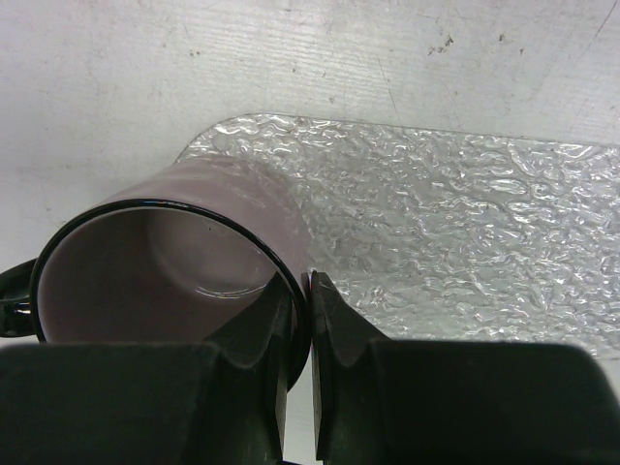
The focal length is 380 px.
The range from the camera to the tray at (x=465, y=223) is 7.8 inches.
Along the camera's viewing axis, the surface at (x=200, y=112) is 7.6 inches out.
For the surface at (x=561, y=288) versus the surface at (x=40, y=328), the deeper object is the surface at (x=561, y=288).
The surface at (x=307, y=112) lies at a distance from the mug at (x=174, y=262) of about 3.8 inches.
